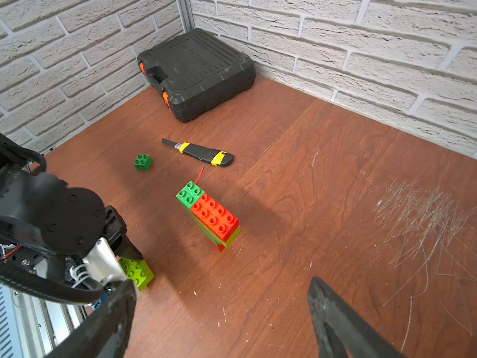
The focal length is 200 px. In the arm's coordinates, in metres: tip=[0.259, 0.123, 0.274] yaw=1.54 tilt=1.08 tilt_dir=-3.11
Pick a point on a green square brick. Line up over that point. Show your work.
Green square brick: at (190, 194)
Spot straight below the gripper: (244, 316)
Gap right in the picture ≈ -0.067 m
Gap up in the picture ≈ 0.133 m
Picture right, in the arm's axes = (cos(yaw), sin(yaw)) = (cos(1.54), sin(1.54)) = (0.031, 1.000)
Picture up, in the arm's axes = (-sin(yaw), cos(yaw)) = (-1.000, 0.031)
Move = gap right × picture right + gap up × picture up = -0.067 × (0.031, 1.000) + 0.133 × (-1.000, 0.031) = (-0.135, -0.063) m
Target = tip + move = (0.259, 0.123) + (-0.135, -0.063) = (0.124, 0.060) m
Distance to move = √((-0.135)² + (-0.063)²) = 0.149 m
Already lined up (within 0.02 m)? 0.149 ≥ 0.02, so no
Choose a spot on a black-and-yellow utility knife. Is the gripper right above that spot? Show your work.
Black-and-yellow utility knife: at (213, 157)
Spot straight below the gripper: (244, 316)
Gap right in the picture ≈ -0.056 m
Gap up in the picture ≈ 0.292 m
Picture right, in the arm's axes = (cos(yaw), sin(yaw)) = (cos(1.54), sin(1.54)) = (0.031, 1.000)
Picture up, in the arm's axes = (-sin(yaw), cos(yaw)) = (-1.000, 0.031)
Move = gap right × picture right + gap up × picture up = -0.056 × (0.031, 1.000) + 0.292 × (-1.000, 0.031) = (-0.294, -0.047) m
Target = tip + move = (0.259, 0.123) + (-0.294, -0.047) = (-0.035, 0.076) m
Distance to move = √((-0.294)² + (-0.047)²) = 0.298 m
Lined up (within 0.02 m)? 0.298 ≥ 0.02, so no
